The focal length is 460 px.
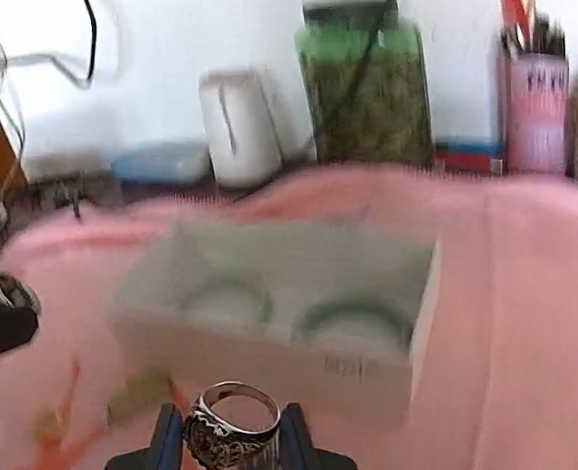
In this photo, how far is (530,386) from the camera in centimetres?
20.5

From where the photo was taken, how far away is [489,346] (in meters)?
0.234

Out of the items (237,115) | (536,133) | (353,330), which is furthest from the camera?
(237,115)

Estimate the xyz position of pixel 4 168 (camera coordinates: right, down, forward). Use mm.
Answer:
(-1297, -356, 1822)

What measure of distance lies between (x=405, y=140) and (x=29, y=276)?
375 mm

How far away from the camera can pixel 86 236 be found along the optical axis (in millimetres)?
415

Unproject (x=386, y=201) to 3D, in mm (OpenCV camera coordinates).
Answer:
(81, -29, 377)

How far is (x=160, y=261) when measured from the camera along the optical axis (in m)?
0.307

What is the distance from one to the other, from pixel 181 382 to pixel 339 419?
0.097 m

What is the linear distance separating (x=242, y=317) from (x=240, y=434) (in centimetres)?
18.1

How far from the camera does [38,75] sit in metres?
0.573

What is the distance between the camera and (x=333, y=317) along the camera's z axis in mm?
276

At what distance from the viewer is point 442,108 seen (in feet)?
1.440

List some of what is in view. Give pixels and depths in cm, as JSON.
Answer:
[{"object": "pink cloth", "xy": [568, 414], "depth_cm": 18.5}, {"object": "white box", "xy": [277, 355], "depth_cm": 21.4}]

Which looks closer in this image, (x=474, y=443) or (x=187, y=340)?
(x=474, y=443)

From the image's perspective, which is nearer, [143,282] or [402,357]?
[402,357]

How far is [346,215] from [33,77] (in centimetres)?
51.4

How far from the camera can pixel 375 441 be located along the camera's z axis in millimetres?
198
